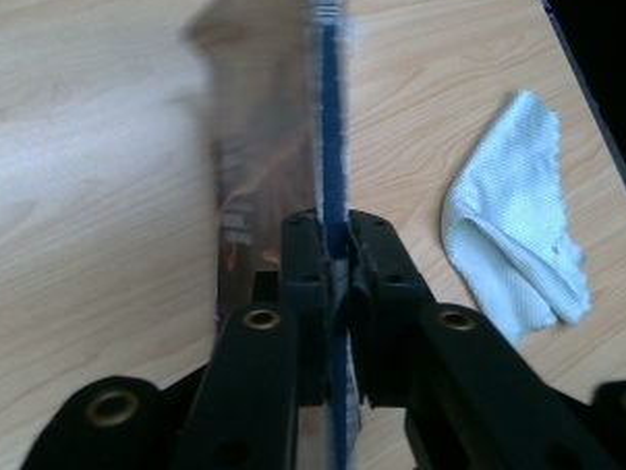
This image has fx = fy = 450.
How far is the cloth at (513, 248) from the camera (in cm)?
35.7
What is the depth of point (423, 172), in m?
0.345
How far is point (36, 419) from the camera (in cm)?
24.3
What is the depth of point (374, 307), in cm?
7.7
